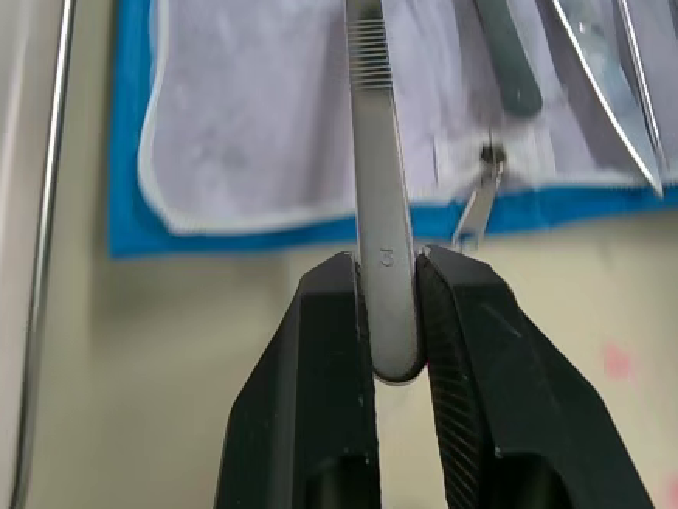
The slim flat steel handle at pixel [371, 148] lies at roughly 112 mm from the camera.
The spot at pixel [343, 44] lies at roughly 150 mm from the camera.
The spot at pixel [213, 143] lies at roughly 148 mm from the camera.
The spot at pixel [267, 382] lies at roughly 71 mm from the camera.
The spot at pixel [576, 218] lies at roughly 134 mm from the camera.
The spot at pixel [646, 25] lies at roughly 141 mm from the camera.
